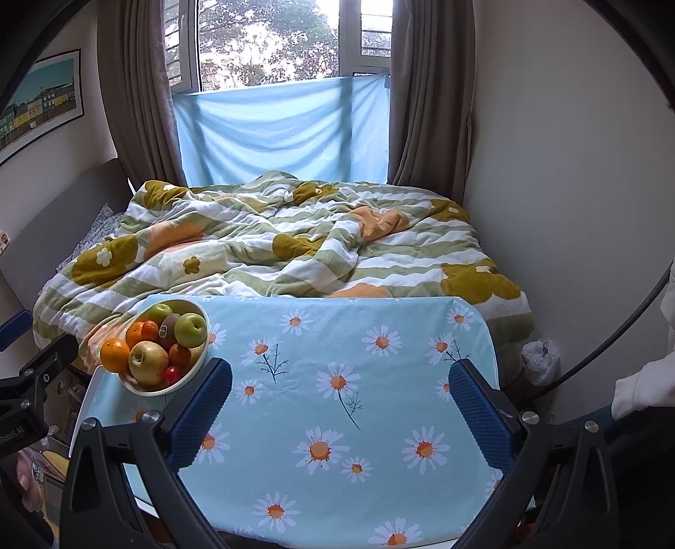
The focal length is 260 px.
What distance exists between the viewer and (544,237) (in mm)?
677

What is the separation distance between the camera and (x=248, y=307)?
1.496 feet

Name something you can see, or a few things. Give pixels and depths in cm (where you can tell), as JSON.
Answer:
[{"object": "white sleeve", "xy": [641, 389]}, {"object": "crumpled bag", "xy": [540, 359], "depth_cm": 62.0}, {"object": "bowl", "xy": [198, 362]}]

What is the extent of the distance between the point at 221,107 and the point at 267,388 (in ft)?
5.176

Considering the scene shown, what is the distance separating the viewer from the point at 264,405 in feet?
1.064

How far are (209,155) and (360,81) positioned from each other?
3.369 feet

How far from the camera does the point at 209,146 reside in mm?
1313

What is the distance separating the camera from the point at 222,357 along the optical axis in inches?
14.88

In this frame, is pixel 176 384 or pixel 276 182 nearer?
pixel 176 384

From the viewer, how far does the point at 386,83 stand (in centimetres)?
110.3

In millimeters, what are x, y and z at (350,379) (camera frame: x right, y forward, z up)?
(18, 357, -130)

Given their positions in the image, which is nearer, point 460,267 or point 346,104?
point 460,267

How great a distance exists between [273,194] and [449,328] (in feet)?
3.313

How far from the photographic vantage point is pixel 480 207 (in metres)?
1.110

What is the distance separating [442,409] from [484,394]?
0.283 metres

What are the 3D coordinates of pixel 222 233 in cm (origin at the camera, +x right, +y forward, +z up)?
(-45.3, 93.6, 21.6)

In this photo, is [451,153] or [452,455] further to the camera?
[451,153]

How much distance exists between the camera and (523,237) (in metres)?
0.800
